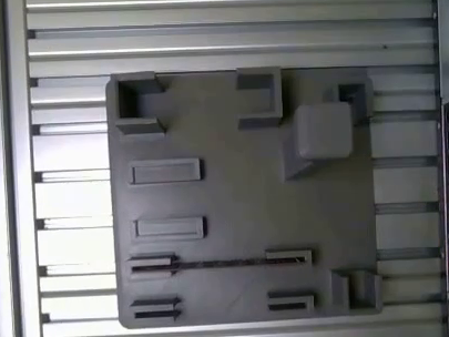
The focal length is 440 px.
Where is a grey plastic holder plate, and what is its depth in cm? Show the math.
Location: (206, 208)
Endpoints: (113, 201), (372, 191)
Size in pixels = √((372 − 113)² + (201 − 191)²) = 259 px
Physical size ≈ 21.4 cm
Distance from the camera = focal length × physical size ÷ size in pixels = 440 × 21.4 ÷ 259 = 36.4 cm
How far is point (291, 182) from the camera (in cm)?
36.2
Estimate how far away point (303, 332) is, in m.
0.373
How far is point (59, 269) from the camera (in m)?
0.366
